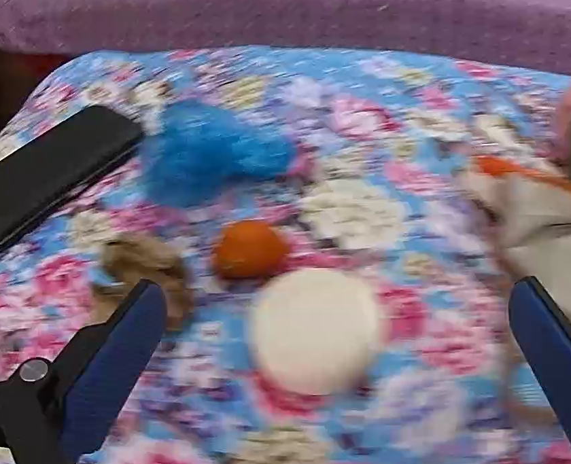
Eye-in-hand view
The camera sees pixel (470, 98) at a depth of 13 in.
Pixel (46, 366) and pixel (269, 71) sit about 13 in from each other.
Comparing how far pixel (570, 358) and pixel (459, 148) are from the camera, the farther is pixel (459, 148).
